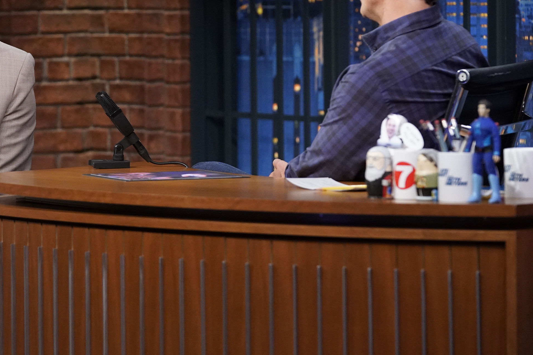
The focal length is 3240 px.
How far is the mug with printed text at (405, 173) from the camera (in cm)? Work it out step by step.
Edge pixels: (404, 149), (404, 199)
Physical size parallel to the image plane: about 10.2 cm
Size in the image = 199 - 149 = 50 px
Depth = focal length * physical size / size in the image = 3240 * 10.2 / 50 = 661.0 cm
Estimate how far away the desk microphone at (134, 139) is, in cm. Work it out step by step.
Edge pixels: (101, 91), (186, 167)
Physical size parallel to the image plane: about 26.0 cm
Size in the image = sqrt((186 - 101)^2 + (167 - 91)^2) = 114 px
Depth = focal length * physical size / size in the image = 3240 * 26.0 / 114 = 738.9 cm
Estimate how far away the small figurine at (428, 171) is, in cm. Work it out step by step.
Edge pixels: (426, 149), (426, 198)
Physical size parallel to the image plane: about 10.3 cm
Size in the image = 198 - 149 = 49 px
Depth = focal length * physical size / size in the image = 3240 * 10.3 / 49 = 681.1 cm
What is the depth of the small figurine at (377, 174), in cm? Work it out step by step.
Edge pixels: (379, 145), (379, 197)
Physical size parallel to the image plane: about 10.8 cm
Size in the image = 197 - 145 = 52 px
Depth = focal length * physical size / size in the image = 3240 * 10.8 / 52 = 672.9 cm
